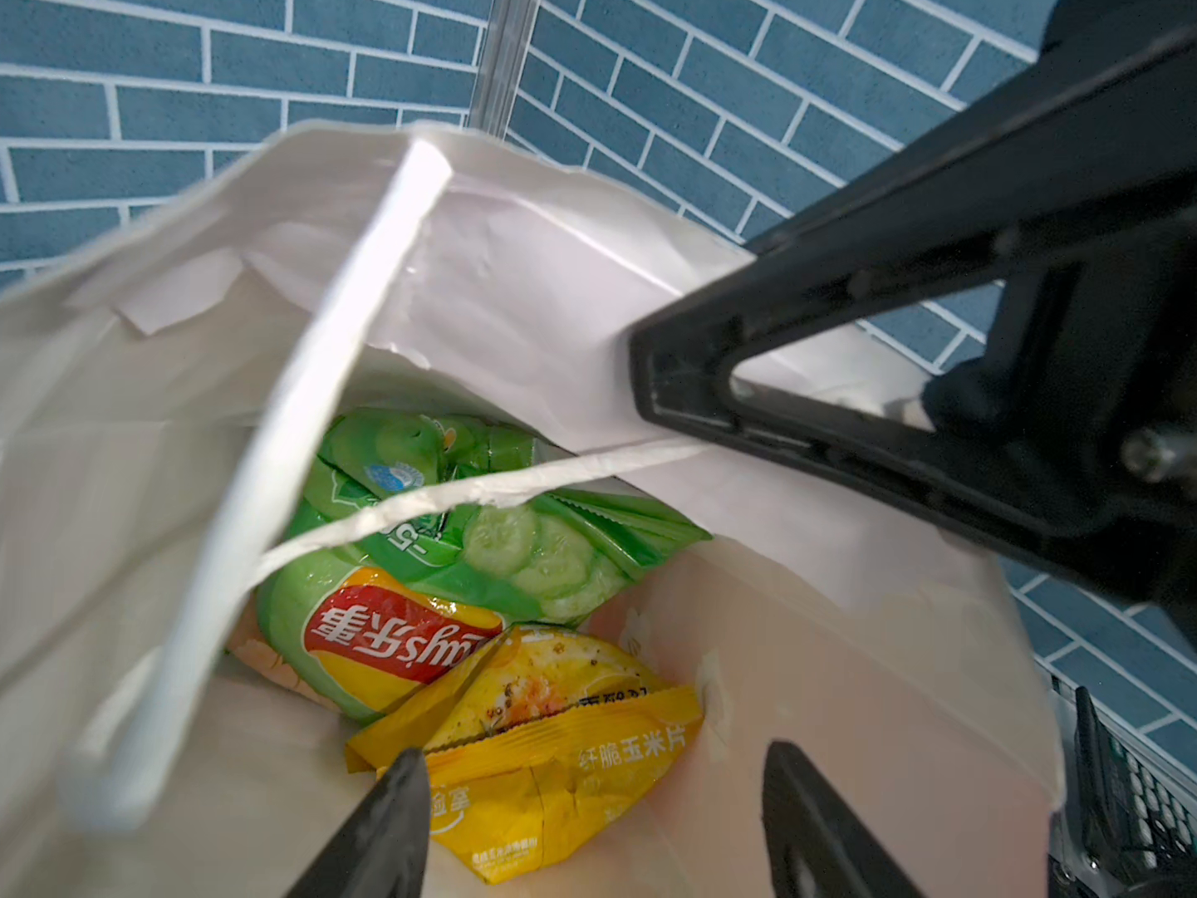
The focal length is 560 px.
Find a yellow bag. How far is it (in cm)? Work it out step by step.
Position in the image: (551, 729)
Endpoints: (470, 657), (595, 833)
Apparent span = sqrt((595 - 470)**2 + (833 - 657)**2) = 216 px
Physical span ~ 7.8 cm
Distance = focal length * physical span / apparent span = 560 * 7.8 / 216 = 20.2 cm
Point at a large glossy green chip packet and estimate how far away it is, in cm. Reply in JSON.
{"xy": [369, 615], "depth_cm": 20.1}
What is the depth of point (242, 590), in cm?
6.9
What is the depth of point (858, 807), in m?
0.159
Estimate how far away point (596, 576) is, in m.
0.216
